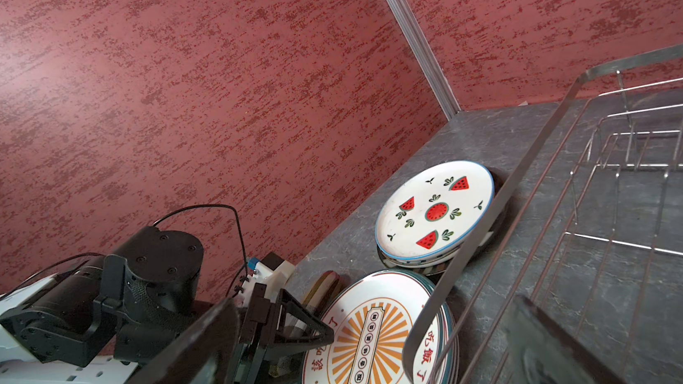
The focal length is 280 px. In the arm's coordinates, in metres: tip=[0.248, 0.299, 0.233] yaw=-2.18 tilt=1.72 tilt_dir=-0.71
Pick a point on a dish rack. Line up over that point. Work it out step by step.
Dish rack: at (639, 231)
Spot straight below the gripper: below the picture
Gap right in the picture ≈ 0.193 m
Gap up in the picture ≈ 0.169 m
Picture right, in the arm's axes = (cos(yaw), sin(yaw)) = (cos(-2.18), sin(-2.18)) = (-0.572, -0.820)
Picture up, in the arm's axes = (-sin(yaw), cos(yaw)) = (0.820, -0.572)
Move = gap right × picture right + gap up × picture up = 0.193 × (-0.572, -0.820) + 0.169 × (0.820, -0.572) = (0.028, -0.255) m
Goal = tip + move = (0.248, 0.299) + (0.028, -0.255) = (0.276, 0.044) m
Length of the move = √(0.028² + (-0.255)²) = 0.257 m
Already lined up (within 0.02 m)? 0.257 ≥ 0.02, so no
